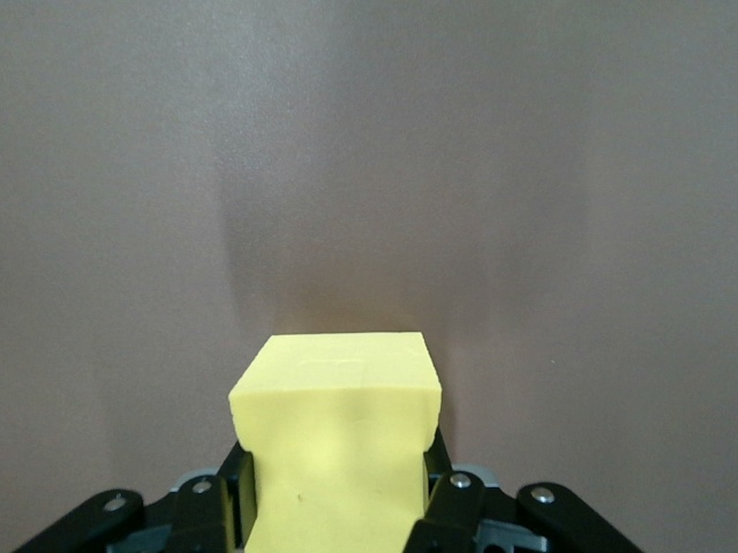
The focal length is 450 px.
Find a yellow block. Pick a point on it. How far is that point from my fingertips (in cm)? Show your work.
Where the fingertips would meet: at (342, 440), depth ≈ 16.4 cm
Yellow block: at (334, 411), depth ≈ 12.6 cm
Ahead = object depth - fingertip depth = 12.6 - 16.4 = -3.8 cm
Right of the fingertips ≈ 0.0 cm
Down from the fingertips ≈ -2.2 cm
Straight-line distance = sqrt(ahead^2 + right^2 + down^2) = sqrt((-3.8)^2 + 0.0^2 + (-2.2)^2) = 4.4 cm
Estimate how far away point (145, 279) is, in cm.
18.1
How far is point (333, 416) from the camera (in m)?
0.127
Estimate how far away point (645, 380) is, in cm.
19.4
